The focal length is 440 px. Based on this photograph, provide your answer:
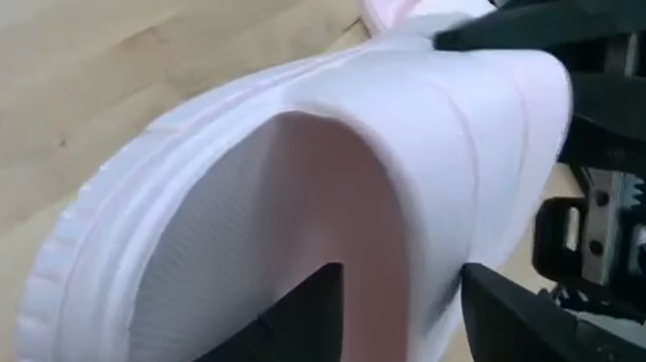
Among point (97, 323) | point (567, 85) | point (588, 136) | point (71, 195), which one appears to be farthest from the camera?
point (71, 195)

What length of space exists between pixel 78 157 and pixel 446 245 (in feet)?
1.355

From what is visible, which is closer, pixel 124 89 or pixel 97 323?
pixel 97 323

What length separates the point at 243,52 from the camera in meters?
0.507

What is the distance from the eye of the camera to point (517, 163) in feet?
0.396

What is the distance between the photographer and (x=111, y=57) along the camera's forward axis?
0.450 metres

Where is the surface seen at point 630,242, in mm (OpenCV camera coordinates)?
(121, 24, 161)

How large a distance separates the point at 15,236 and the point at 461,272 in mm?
421

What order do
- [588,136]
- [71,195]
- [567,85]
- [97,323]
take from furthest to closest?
[71,195] → [588,136] → [567,85] → [97,323]

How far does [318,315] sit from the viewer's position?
3.04 inches

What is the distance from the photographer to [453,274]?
11.0 cm

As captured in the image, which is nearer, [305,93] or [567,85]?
[305,93]

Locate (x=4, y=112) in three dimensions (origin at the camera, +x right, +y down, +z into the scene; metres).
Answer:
(-0.273, -0.058, 0.409)

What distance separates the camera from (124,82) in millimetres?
453

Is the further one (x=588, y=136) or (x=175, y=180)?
(x=588, y=136)

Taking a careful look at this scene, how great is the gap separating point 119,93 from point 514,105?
42.0 centimetres

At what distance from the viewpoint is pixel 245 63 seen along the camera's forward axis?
1.663 ft

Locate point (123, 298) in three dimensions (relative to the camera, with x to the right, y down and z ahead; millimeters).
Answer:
(-36, 21, 81)

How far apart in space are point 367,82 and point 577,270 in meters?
0.140

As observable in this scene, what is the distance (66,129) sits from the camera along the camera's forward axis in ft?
1.400

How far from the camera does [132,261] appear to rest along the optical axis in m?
0.082

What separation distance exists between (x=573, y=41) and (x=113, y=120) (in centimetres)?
42.0

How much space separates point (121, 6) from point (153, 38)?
0.039 m
